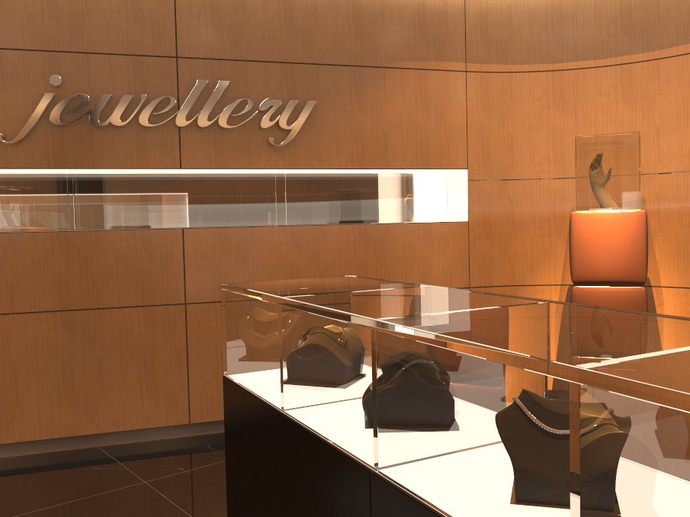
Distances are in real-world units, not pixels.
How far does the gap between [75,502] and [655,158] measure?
14.5 feet

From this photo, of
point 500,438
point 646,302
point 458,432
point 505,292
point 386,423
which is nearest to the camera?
point 500,438

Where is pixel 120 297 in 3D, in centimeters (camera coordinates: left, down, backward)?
(149, 26, -453)

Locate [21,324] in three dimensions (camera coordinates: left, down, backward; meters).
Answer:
(2.06, 0.42, -4.37)

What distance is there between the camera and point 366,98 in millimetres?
4939

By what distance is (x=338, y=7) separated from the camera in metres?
4.85

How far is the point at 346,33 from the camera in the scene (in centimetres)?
488

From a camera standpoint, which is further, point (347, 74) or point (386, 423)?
point (347, 74)

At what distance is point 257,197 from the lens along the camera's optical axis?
187 inches

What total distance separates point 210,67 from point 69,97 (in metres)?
0.93

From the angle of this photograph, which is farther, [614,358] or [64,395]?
[64,395]

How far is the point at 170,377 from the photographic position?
4641mm

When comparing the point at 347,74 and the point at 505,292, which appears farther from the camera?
the point at 505,292

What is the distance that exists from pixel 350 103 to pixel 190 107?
114 centimetres

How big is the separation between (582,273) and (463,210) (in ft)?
3.67

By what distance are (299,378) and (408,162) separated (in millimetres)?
3234

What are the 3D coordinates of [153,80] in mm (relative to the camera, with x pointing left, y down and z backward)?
(1274, -1186, -4525)

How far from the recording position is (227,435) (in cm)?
275

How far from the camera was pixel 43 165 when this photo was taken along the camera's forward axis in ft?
14.3

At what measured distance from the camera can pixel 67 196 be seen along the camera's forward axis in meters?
4.42

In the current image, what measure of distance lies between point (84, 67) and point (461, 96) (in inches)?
106

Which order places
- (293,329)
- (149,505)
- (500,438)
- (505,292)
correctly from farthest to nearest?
(505,292)
(149,505)
(293,329)
(500,438)

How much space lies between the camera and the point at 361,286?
98.4 inches
